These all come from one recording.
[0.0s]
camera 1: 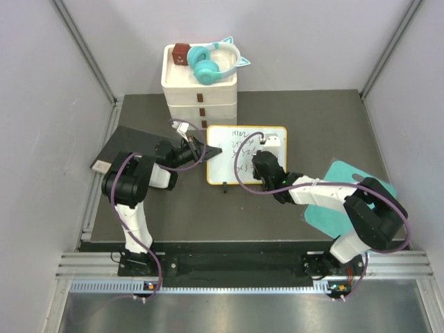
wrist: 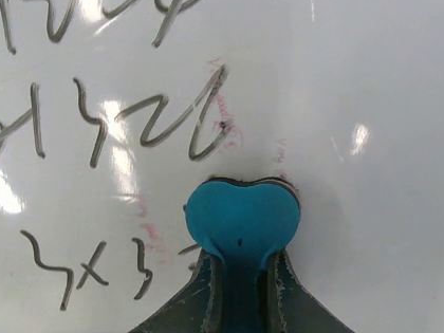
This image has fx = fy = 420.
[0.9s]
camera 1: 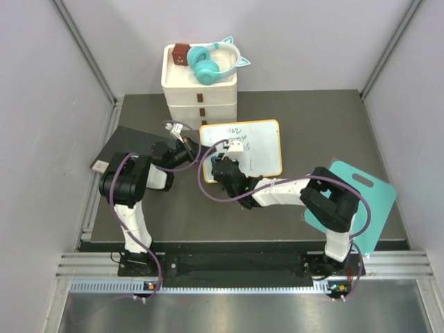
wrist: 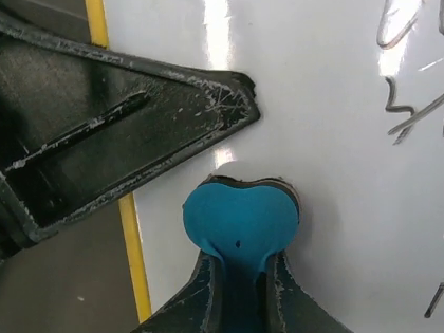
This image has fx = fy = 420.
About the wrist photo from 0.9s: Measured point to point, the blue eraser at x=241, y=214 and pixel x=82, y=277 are 175 mm apart.
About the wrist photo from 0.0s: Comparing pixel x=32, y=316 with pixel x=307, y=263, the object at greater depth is pixel x=32, y=316.
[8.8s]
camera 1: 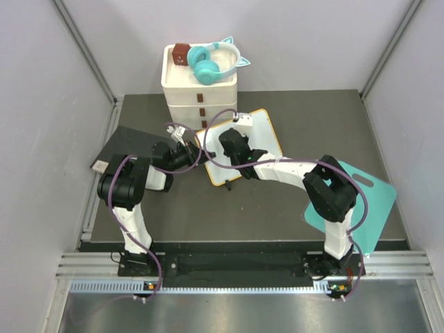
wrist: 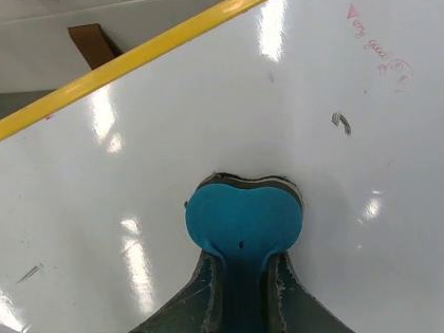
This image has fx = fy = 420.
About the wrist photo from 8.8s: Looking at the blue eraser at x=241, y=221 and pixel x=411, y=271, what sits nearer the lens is the blue eraser at x=241, y=221.
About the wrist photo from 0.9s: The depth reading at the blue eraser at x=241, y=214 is 129 mm.
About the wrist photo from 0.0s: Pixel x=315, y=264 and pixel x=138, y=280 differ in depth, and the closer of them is pixel x=315, y=264.
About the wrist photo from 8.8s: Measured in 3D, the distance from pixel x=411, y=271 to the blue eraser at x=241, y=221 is 80 mm.
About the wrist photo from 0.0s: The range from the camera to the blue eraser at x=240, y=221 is 129 mm.
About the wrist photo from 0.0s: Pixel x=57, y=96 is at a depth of 155 mm.
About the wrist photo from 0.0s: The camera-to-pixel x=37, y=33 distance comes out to 148 mm.
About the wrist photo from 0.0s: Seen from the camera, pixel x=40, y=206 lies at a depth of 168 mm.
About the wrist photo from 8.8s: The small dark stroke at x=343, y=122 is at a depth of 149 mm.
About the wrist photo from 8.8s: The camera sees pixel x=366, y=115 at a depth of 149 mm.
